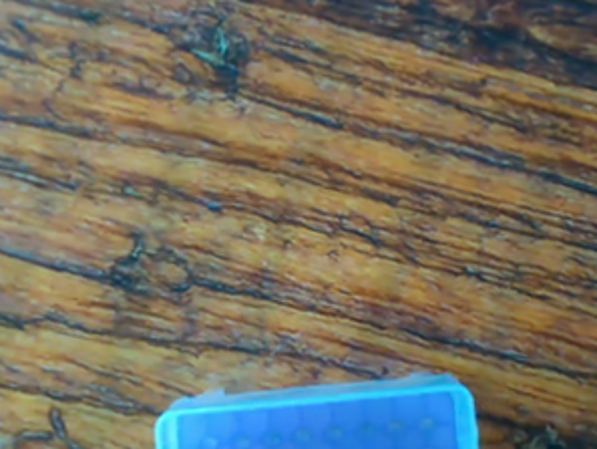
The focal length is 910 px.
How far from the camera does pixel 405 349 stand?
0.998 ft

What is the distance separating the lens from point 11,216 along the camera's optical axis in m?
0.31

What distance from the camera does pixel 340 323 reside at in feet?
1.00

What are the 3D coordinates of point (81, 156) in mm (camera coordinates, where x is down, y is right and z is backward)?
(-23, -73, -312)

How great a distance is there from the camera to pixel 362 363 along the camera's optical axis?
30.4 cm

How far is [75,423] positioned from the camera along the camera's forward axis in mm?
306

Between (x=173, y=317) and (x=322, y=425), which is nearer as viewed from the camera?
(x=322, y=425)

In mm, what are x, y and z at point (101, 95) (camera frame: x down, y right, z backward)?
(-43, -66, -313)

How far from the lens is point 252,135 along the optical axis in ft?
1.02

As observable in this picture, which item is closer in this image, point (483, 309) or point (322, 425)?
point (322, 425)

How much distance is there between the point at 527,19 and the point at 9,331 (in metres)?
0.20

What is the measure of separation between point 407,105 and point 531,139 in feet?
0.14

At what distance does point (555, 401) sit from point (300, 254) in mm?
100

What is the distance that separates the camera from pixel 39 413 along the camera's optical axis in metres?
0.31

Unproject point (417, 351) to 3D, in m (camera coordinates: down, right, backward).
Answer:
(0.043, 0.040, -0.304)

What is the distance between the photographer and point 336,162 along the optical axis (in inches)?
12.17

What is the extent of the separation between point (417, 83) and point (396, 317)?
80mm

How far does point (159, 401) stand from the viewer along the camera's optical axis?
305 mm

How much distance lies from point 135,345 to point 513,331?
0.418 feet

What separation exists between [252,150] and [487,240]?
0.282 ft
